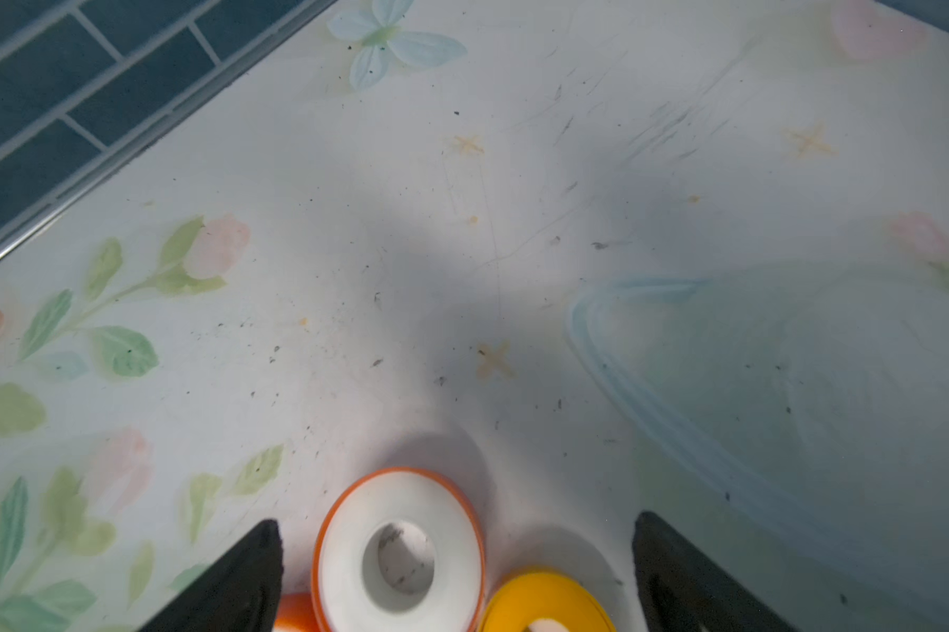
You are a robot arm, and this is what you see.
Question: gripper has to go left to reach the yellow roll at pixel column 535, row 595?
a: No b: Yes
Answer: a: No

Question: How far away along the pointing direction is the yellow roll at pixel column 535, row 595 from the gripper fingertips?
Answer: 0.021 m.

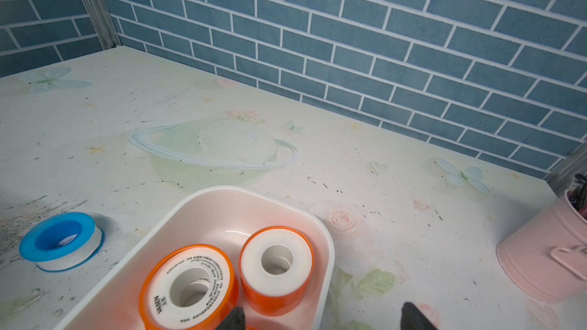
Question: gripper has to go left to reach the orange roll at pixel column 275, row 262?
a: Yes b: No
Answer: a: Yes

Question: How far away along the pointing direction is the orange roll at pixel column 275, row 262 from the gripper fingertips?
a: 0.121 m b: 0.212 m
Answer: a: 0.121 m

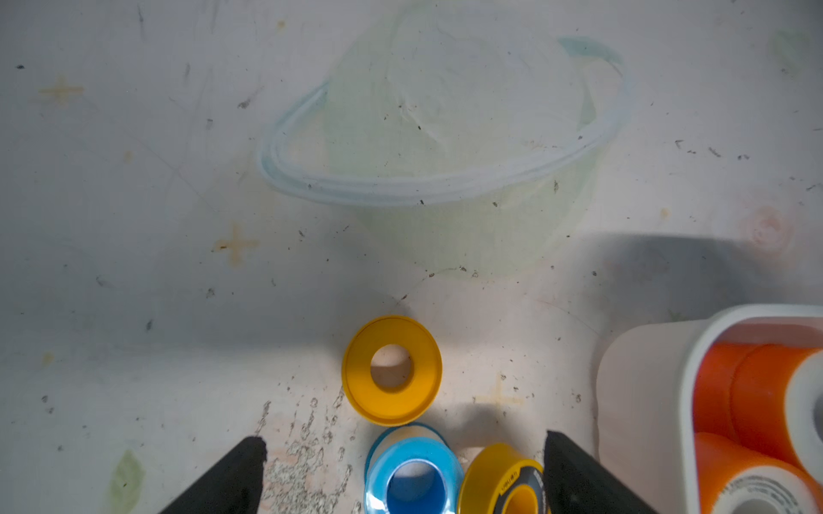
Question: gripper has to go left to reach the orange tape roll at pixel column 730, row 482?
a: No b: Yes
Answer: a: No

Question: How far away along the pointing direction is the orange tape roll at pixel column 730, row 482 from the gripper fingertips?
Answer: 0.020 m.

